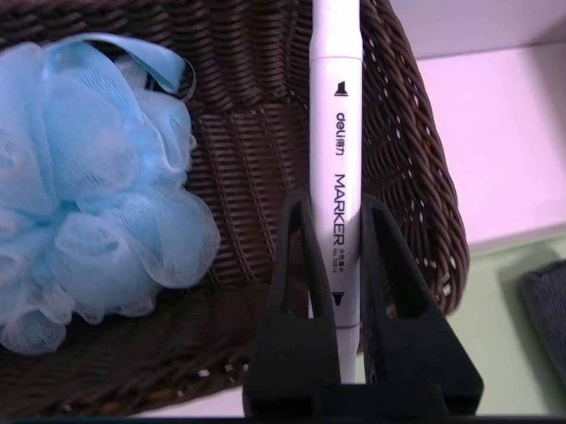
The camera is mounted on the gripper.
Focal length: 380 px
[request] Guess how far the white marker @ [335, 148] is from the lens.
[reply] 10.7 cm
[request] how far pixel [563, 234] from the white marker @ [335, 148]
[reply] 27.7 cm
[request] whether pixel [28, 209] is farther from the viewer than pixel [563, 234]
[reply] no
[request] Is pixel [188, 353] more distant from the camera than 40 cm?
[reply] no
[request] Out of pixel [122, 135] and pixel [170, 42], which is closer in?
[reply] pixel [122, 135]
